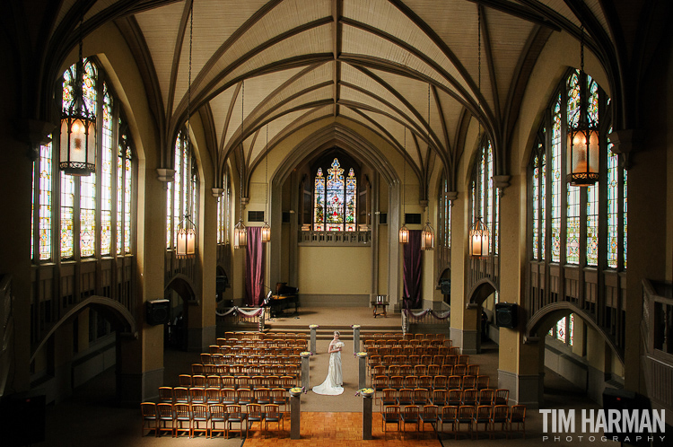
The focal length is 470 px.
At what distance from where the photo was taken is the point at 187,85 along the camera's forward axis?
13234mm

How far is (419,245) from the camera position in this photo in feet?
85.3

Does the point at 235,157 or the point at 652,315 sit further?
the point at 235,157

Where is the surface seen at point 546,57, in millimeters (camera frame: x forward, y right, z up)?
(11438, 5069, 3988)

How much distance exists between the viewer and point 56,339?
13203 millimetres

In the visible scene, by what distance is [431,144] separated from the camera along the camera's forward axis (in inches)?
754

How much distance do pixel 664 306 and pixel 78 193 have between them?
11.0m

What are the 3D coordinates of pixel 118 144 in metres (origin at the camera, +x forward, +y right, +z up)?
(12.17, -5.58, 2.04)

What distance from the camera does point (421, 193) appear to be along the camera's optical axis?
83.4 feet

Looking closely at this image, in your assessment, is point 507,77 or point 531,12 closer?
point 531,12

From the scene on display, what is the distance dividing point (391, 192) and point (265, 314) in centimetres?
978

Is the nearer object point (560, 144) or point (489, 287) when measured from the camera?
point (560, 144)

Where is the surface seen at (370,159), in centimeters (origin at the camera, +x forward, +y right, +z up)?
(2619, 186, 354)

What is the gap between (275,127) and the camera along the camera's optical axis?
77.6ft

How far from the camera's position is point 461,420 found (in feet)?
35.6

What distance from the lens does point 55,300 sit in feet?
31.0

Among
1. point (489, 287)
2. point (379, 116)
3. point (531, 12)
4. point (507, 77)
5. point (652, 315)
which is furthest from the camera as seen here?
point (379, 116)

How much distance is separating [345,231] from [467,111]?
1344 centimetres

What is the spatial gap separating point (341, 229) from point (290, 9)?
1818 centimetres

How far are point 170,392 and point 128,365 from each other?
1407 millimetres

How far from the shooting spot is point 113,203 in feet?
38.9

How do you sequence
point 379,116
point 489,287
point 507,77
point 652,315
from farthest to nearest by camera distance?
1. point 379,116
2. point 489,287
3. point 507,77
4. point 652,315

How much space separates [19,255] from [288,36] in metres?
9.02
